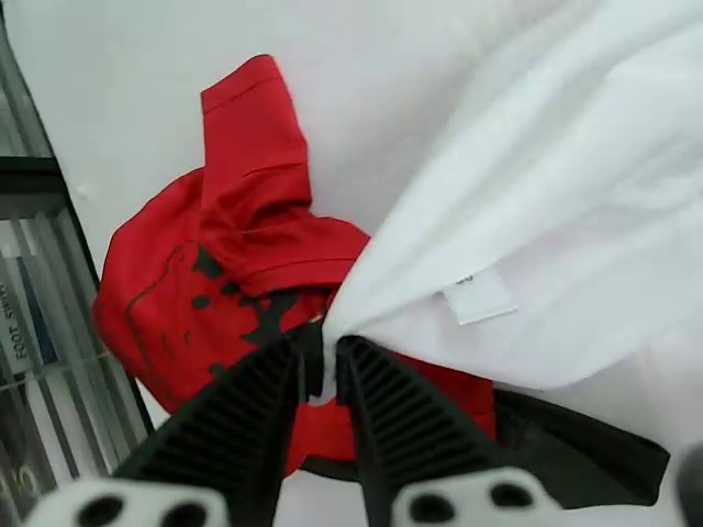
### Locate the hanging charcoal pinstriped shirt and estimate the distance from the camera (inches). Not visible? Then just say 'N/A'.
N/A

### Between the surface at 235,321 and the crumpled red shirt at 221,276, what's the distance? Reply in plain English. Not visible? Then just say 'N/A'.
A straight line from the surface at 235,321 to the crumpled red shirt at 221,276 would be 1.2 in long.

